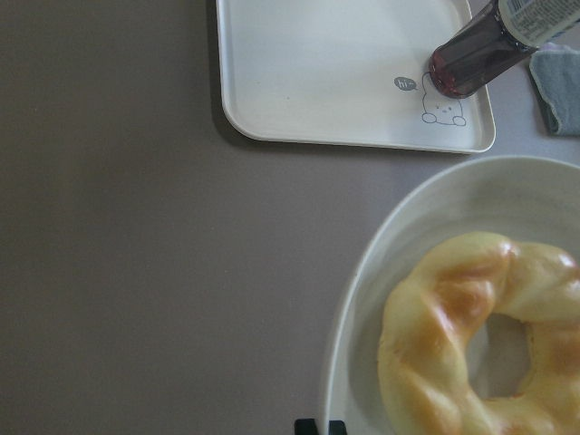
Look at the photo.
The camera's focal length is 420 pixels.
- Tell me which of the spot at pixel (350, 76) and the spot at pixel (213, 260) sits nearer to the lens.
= spot at pixel (213, 260)
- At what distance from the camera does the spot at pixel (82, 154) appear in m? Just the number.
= 0.318
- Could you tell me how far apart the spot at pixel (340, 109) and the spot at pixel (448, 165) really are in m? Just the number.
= 0.133
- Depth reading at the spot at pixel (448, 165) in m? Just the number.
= 0.447
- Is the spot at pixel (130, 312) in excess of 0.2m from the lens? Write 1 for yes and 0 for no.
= 1
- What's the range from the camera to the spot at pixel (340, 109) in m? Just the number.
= 0.411
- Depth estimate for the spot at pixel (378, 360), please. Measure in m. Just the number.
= 0.175
